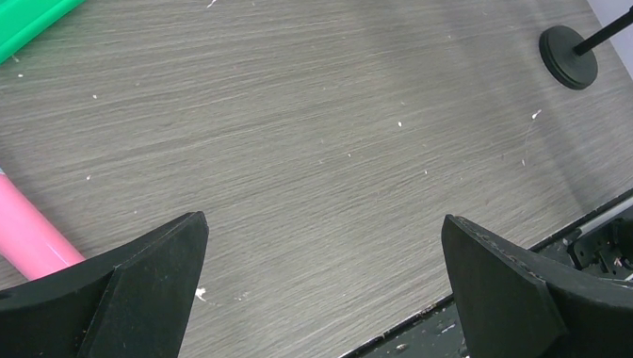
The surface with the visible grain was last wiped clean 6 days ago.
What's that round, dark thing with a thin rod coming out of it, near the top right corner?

A round base or foot with a rod

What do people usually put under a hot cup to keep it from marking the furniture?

A coaster

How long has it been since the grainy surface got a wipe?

6 days

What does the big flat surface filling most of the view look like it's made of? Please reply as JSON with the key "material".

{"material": "wood"}

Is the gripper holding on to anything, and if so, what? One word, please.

Nothing

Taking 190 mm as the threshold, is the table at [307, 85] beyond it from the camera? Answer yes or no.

Yes

